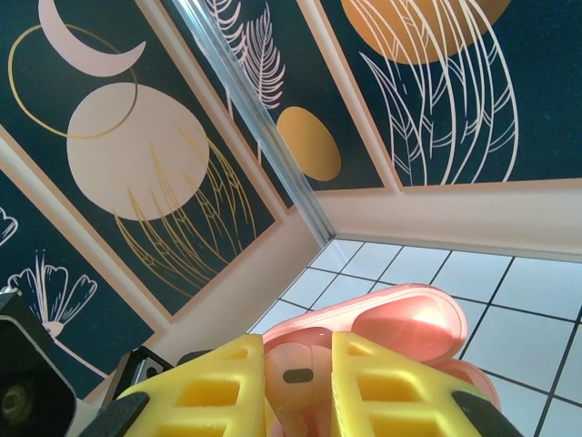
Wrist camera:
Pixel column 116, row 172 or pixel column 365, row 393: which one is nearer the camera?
Pixel column 365, row 393
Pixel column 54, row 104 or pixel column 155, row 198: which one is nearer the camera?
Pixel column 54, row 104
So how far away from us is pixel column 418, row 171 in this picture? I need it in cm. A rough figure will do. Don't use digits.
Sixty-one centimetres
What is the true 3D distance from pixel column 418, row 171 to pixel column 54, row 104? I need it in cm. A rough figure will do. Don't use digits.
Sixty-two centimetres
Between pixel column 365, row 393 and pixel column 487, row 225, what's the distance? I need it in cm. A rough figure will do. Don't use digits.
Sixty centimetres
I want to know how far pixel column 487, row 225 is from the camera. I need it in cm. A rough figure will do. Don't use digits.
Fifty-eight centimetres
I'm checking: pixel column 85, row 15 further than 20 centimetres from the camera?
Yes
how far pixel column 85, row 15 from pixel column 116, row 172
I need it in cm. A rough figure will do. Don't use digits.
Twenty-seven centimetres
